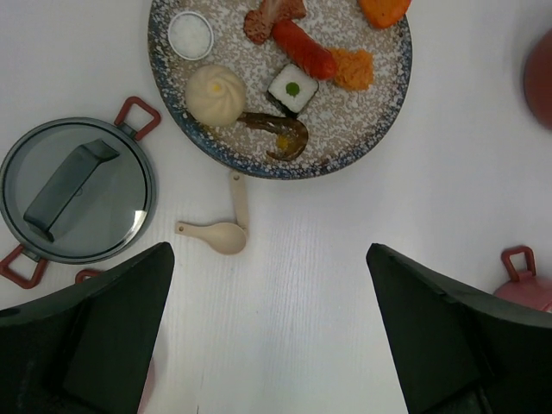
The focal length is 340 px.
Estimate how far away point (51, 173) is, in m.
0.327
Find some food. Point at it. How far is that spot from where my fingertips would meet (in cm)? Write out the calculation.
Where the fingertips would meet: at (273, 253), depth ≈ 14.9 cm
Food: at (216, 92), depth ≈ 31.5 cm
Forward = object depth − fingertip depth = 31.5 − 14.9 = 16.6 cm
Right of the fingertips ≈ -5.6 cm
Down from the fingertips ≈ -12.9 cm
Straight-line distance = √(forward² + right² + down²) = √(16.6² + (-5.6)² + (-12.9)²) = 21.8 cm
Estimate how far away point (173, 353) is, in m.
0.353
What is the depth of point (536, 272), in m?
0.411
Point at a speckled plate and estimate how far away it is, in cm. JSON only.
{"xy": [346, 122], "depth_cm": 36.9}
